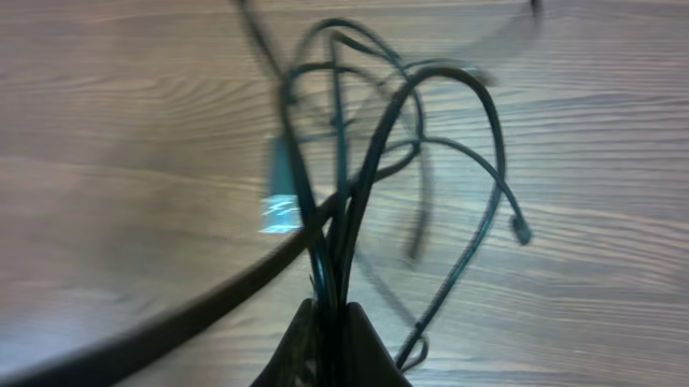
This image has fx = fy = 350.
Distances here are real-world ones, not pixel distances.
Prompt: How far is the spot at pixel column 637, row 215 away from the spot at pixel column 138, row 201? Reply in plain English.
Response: The spot at pixel column 637, row 215 and the spot at pixel column 138, row 201 sit about 566 millimeters from each other.

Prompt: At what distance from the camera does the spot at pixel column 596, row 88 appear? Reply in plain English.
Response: The estimated depth of the spot at pixel column 596, row 88 from the camera is 354 millimeters.

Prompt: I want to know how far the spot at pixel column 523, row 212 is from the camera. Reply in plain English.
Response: From the lens, the spot at pixel column 523, row 212 is about 361 millimeters away.

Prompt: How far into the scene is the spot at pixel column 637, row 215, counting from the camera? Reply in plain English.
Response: The range from the camera to the spot at pixel column 637, row 215 is 340 millimeters.

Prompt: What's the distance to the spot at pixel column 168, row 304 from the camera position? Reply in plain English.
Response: The distance from the camera to the spot at pixel column 168, row 304 comes out to 433 millimeters.

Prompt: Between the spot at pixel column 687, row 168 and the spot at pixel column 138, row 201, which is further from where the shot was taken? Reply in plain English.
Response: Of the spot at pixel column 138, row 201 and the spot at pixel column 687, row 168, the one with the larger depth is the spot at pixel column 138, row 201.

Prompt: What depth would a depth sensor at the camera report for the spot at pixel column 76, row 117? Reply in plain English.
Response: The distance between the lens and the spot at pixel column 76, row 117 is 476 millimeters.

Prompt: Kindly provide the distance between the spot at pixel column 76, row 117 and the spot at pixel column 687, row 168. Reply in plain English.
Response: The estimated distance from the spot at pixel column 687, row 168 to the spot at pixel column 76, row 117 is 717 millimeters.

